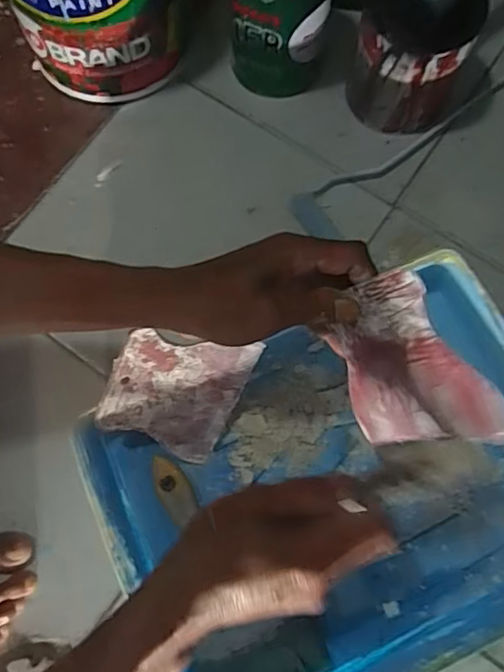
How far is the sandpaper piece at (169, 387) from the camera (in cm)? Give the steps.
Endpoints: (235, 346), (190, 463)
Actual size ≈ 10.4 cm
Size in the image = √((235 − 190)² + (463 − 346)²) = 125 px
Focal length ≈ 570 px
Depth = focal length × actual size ÷ size in the image = 570 × 10.4 ÷ 125 = 47.4 cm
